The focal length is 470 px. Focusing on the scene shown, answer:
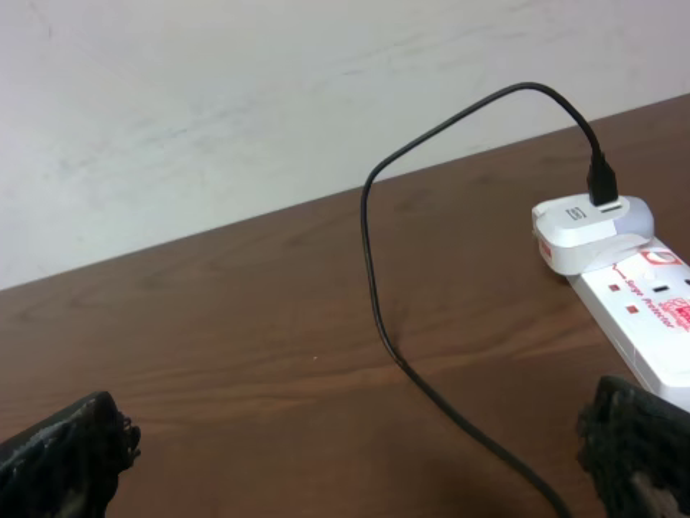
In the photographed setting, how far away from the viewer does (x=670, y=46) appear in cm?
50.5

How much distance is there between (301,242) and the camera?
1.750 ft

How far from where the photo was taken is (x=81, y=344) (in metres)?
0.500

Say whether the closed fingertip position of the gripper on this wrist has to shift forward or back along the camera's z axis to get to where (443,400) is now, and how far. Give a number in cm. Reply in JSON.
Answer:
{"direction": "forward", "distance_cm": 19.6}

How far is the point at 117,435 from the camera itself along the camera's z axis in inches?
3.47

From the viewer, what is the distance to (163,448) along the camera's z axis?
337 millimetres

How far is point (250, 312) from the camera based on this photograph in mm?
447

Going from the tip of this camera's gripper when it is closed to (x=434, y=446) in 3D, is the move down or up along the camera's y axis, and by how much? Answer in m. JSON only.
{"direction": "down", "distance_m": 0.074}

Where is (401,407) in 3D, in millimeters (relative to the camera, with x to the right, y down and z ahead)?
(36, 95, 299)

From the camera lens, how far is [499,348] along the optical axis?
1.029 feet

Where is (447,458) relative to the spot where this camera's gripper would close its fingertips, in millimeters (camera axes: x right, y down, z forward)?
(58, 77, 165)

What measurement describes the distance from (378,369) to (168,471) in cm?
16.0

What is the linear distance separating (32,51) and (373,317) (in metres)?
0.500

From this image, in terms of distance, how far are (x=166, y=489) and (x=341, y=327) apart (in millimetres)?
170

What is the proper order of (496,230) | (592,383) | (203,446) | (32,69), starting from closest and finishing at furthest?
(592,383) < (203,446) < (496,230) < (32,69)

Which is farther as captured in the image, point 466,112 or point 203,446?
point 466,112

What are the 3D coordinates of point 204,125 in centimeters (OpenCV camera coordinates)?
(-17.1, -16.2, 56.6)

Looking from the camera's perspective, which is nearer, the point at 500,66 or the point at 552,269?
the point at 552,269

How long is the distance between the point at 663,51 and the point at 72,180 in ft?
2.392

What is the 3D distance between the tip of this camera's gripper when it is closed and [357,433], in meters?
0.212

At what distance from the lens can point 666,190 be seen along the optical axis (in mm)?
396

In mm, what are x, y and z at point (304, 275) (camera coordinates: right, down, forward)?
(-41, 17, 471)

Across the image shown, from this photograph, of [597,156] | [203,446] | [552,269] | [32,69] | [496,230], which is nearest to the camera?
[597,156]

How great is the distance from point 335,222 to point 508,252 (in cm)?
21.5

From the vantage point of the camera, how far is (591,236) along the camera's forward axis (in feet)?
0.986

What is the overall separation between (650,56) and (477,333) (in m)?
0.410

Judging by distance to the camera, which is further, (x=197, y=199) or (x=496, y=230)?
(x=197, y=199)
